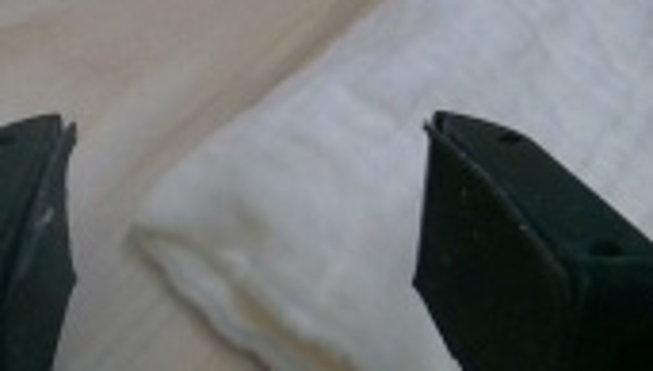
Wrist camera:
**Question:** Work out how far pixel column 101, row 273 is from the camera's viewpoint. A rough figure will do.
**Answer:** 5in.

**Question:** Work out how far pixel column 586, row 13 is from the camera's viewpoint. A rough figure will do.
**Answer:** 7in.

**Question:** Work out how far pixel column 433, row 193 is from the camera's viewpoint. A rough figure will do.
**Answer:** 4in.

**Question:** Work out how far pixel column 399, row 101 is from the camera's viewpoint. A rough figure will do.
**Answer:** 6in.

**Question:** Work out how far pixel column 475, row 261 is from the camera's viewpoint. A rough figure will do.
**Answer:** 4in.

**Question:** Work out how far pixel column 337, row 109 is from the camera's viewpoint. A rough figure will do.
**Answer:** 6in.

